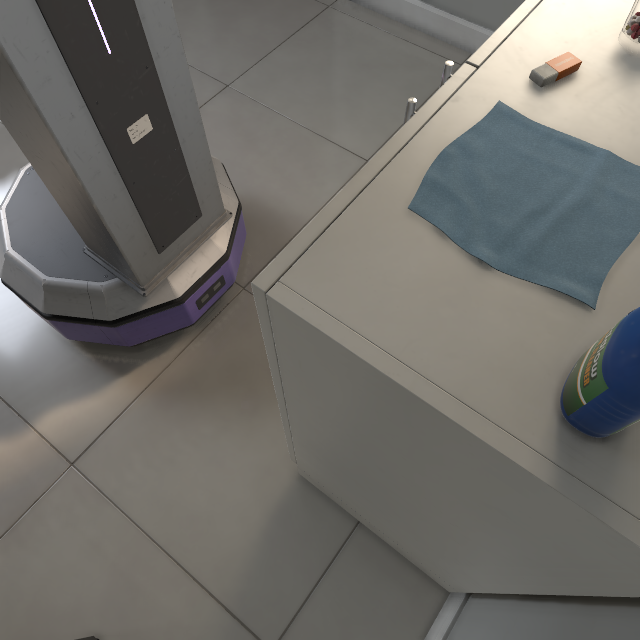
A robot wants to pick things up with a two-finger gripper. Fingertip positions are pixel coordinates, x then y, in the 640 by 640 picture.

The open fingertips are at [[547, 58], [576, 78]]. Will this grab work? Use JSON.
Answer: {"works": true}

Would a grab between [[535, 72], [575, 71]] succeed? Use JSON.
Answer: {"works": false, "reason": "too_narrow"}

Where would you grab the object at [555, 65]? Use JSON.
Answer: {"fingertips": [[540, 62], [568, 82]]}

